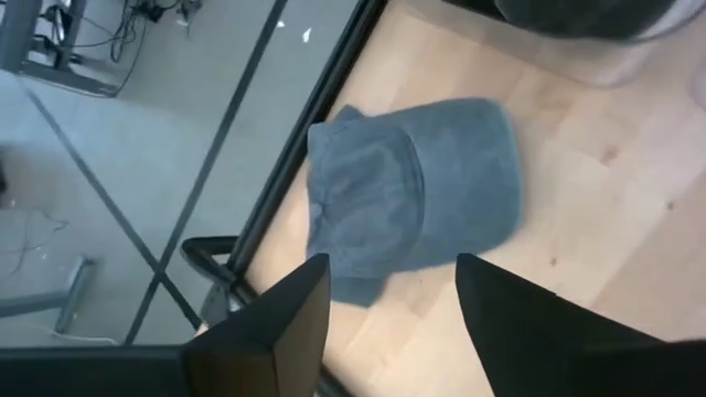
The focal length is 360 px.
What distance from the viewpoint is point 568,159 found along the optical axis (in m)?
0.280

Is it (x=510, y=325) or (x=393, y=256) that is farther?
(x=393, y=256)

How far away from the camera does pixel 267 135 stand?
1.632m

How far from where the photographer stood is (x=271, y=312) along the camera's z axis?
2.71 inches

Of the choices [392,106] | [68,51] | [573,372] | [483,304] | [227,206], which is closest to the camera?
[573,372]

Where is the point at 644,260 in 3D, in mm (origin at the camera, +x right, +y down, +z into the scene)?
(208, 42, 255)

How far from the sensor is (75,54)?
251.2 cm

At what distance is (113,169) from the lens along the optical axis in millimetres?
2354

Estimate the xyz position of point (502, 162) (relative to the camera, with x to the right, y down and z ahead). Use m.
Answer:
(0.112, -0.030, 0.273)

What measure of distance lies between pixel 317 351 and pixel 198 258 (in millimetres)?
411

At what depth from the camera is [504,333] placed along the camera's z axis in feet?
0.254

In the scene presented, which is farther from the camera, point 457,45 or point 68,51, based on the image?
point 68,51

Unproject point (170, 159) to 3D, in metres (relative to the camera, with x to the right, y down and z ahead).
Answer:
(-1.055, -0.243, 2.023)

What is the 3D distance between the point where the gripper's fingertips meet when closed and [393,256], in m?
0.215

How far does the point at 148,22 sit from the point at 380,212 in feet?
8.283

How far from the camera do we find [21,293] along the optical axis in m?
3.030

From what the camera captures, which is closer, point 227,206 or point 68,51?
point 227,206

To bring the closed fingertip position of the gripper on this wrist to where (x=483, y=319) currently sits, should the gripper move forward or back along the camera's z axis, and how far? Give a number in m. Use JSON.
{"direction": "back", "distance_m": 0.023}

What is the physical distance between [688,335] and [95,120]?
3.124 metres

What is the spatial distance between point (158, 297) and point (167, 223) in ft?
1.434

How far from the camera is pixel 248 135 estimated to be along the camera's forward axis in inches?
66.82

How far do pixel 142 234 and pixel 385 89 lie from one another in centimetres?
224.2

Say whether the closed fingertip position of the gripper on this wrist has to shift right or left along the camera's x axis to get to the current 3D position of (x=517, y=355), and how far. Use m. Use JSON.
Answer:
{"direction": "right", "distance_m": 0.023}

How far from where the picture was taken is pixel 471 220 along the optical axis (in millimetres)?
291

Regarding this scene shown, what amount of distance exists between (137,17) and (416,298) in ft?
8.813

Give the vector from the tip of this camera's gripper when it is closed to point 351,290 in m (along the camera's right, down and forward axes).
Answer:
(-0.014, 0.065, 0.229)

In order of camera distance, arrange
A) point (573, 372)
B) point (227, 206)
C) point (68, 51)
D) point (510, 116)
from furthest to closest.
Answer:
point (68, 51) → point (227, 206) → point (510, 116) → point (573, 372)
